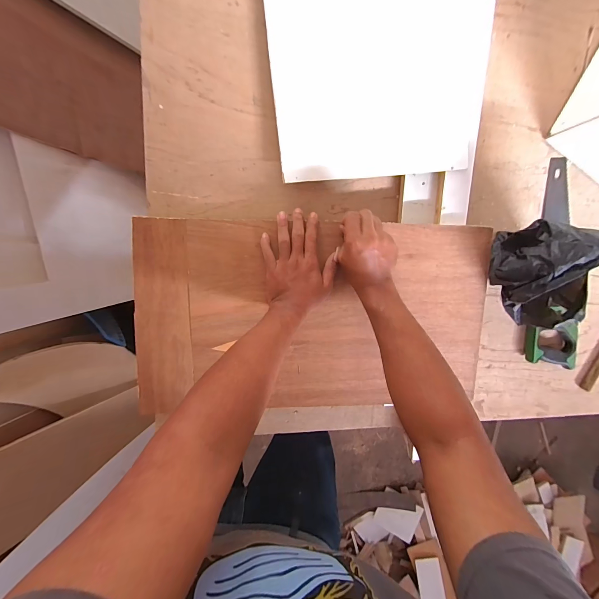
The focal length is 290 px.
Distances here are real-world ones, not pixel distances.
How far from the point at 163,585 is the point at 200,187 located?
0.478 metres

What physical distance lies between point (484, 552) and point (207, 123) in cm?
63.1

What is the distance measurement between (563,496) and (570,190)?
1638mm

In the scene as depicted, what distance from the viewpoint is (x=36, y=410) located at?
2.589 feet

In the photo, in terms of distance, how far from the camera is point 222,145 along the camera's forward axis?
1.552 feet

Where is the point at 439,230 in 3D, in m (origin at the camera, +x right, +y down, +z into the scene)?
(0.247, -0.122, 0.505)

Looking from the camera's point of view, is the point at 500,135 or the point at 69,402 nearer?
the point at 500,135

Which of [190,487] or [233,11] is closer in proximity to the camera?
[190,487]

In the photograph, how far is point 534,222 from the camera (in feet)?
1.556

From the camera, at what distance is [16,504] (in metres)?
0.752

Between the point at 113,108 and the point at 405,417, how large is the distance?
1194 mm

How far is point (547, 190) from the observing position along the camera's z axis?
1.878ft

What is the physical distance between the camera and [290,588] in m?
0.263

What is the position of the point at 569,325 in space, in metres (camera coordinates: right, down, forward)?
(0.572, 0.056, 0.608)

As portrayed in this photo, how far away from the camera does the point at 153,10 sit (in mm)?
424

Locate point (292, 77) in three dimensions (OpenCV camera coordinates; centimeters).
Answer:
(-1.1, -35.5, 45.9)

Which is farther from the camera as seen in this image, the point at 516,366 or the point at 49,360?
the point at 49,360

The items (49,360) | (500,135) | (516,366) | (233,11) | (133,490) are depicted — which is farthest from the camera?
(49,360)

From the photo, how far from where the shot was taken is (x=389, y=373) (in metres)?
0.421

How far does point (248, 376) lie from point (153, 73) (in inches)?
18.61

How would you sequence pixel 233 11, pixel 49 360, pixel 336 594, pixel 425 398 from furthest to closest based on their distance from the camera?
pixel 49 360, pixel 233 11, pixel 425 398, pixel 336 594

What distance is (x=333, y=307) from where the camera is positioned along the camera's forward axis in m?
0.517

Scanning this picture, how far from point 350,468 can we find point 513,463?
866mm
